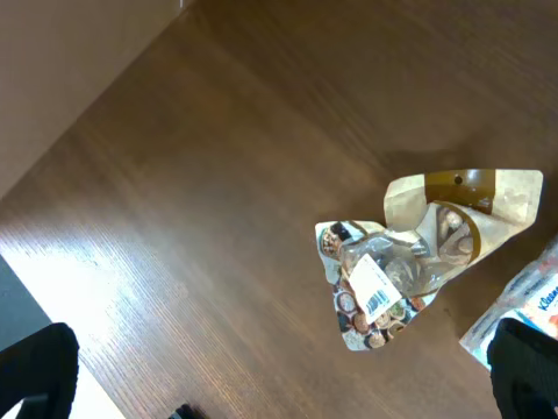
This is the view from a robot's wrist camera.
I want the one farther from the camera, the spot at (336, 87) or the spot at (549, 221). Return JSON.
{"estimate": "spot at (336, 87)"}
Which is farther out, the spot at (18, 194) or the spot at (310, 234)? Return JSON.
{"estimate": "spot at (18, 194)"}
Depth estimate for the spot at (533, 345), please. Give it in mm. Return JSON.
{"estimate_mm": 76}
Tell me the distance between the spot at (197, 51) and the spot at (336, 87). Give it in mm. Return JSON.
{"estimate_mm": 188}
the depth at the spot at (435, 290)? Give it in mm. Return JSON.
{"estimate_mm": 316}
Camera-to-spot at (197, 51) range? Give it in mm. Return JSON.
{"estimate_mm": 486}
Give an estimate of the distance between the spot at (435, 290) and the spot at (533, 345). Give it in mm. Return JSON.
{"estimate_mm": 256}
